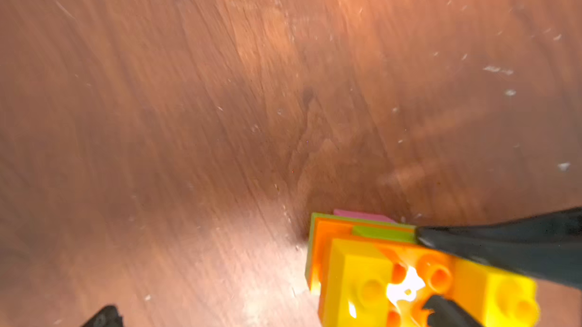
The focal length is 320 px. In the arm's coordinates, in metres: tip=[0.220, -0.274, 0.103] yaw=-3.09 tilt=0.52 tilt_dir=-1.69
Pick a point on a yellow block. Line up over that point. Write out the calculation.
Yellow block: pixel (361, 283)
Spot straight below the gripper: (266, 232)
Offset right in the picture ≈ 0.029 m
Offset up in the picture ≈ 0.002 m
Picture right, in the arm's axes = (cos(yaw), sin(yaw)) = (cos(-3.09), sin(-3.09)) = (-0.999, -0.052)
Picture up, in the arm's axes = (-sin(yaw), cos(yaw)) = (0.052, -0.999)
Move = offset right × picture right + offset up × picture up = 0.029 × (-0.999, -0.052) + 0.002 × (0.052, -0.999) = (-0.029, -0.004) m
Target = tip + move = (0.220, -0.274) + (-0.029, -0.004) = (0.191, -0.278) m
Distance to move = √((-0.029)² + (-0.004)²) = 0.029 m
Lined up already (within 0.02 m)? 0.029 ≥ 0.02, so no
